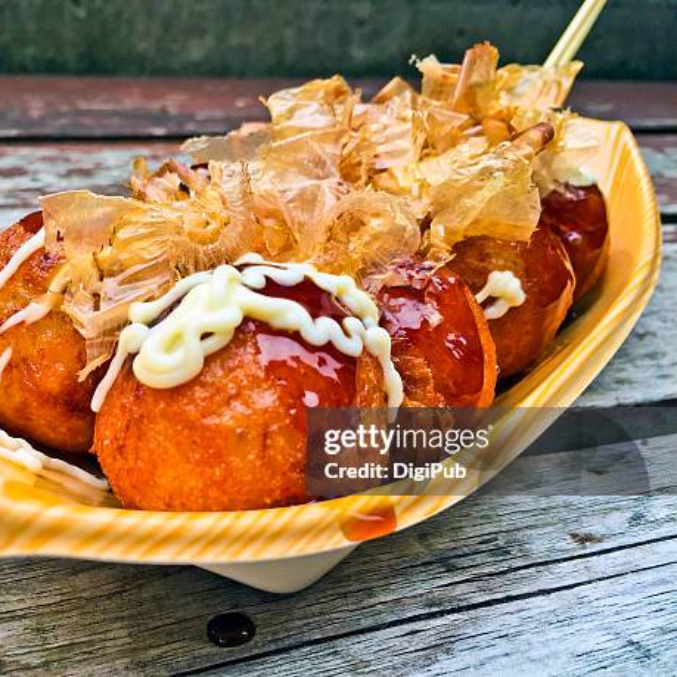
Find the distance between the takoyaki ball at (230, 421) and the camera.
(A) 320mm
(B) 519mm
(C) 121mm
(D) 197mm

(D) 197mm

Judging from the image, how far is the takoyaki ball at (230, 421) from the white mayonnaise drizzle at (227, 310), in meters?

0.016m

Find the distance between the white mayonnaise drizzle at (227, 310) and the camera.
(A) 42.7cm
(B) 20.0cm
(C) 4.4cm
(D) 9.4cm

(B) 20.0cm

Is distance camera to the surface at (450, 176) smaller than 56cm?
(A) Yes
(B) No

(A) Yes

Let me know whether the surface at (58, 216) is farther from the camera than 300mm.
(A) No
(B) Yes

(A) No

